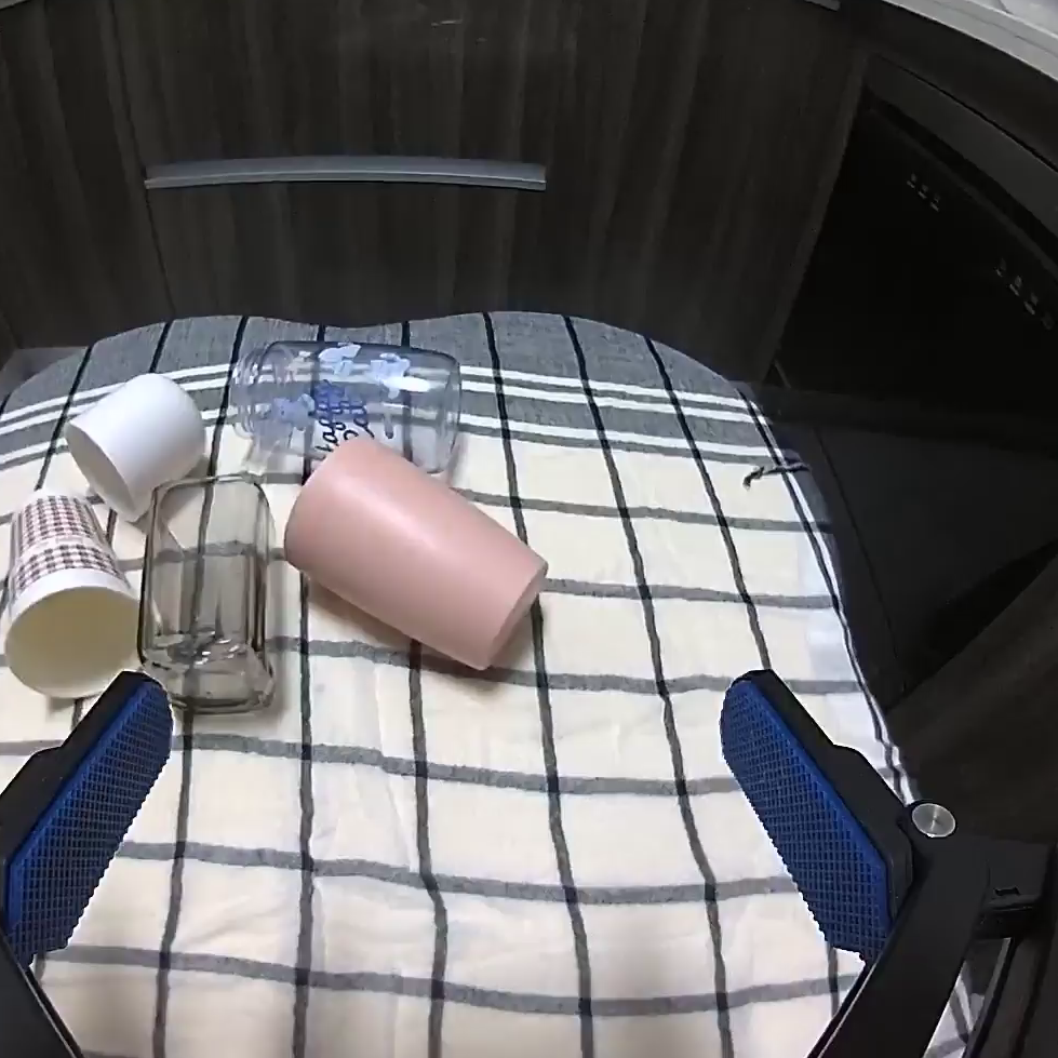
What width must the gripper clear to close on the pink cup located at (x=378, y=531)? 6.6 cm.
how long the pink cup located at (x=378, y=531) in real life 11.1 cm.
Depth to the white paper cup located at (x=71, y=600), please. 25.3 cm.
